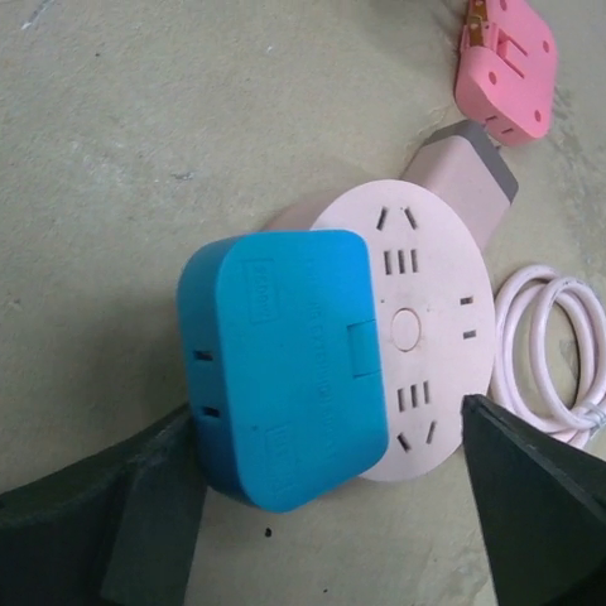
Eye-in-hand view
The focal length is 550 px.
Query: Must the end effector translate rightward to align with the pink adapter at pixel 505,76? Reply YES or NO.
Result: YES
Query: How much reach is still needed along the approach axis to get level with the pink adapter at pixel 505,76? Report lengths in m. Tell me briefly.
Result: The pink adapter at pixel 505,76 is 0.17 metres ahead.
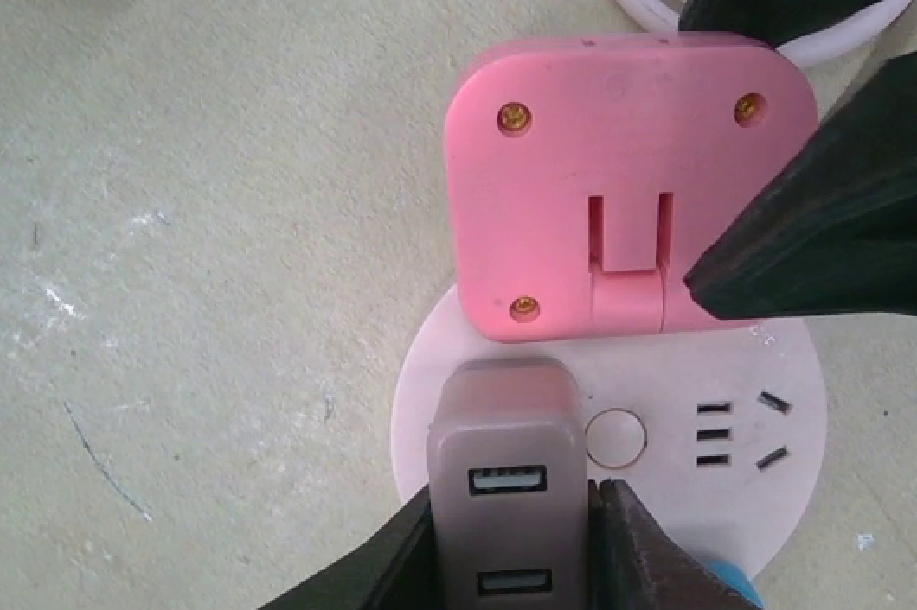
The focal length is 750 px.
Query: Must the end effector translate rightward to align with the socket at pixel 708,432? Reply YES or NO.
Result: YES
Query: How much reach is still needed along the approach axis to get level with the socket at pixel 708,432? Report lengths in m. Tell me briefly.
Result: The socket at pixel 708,432 is 0.02 metres ahead.
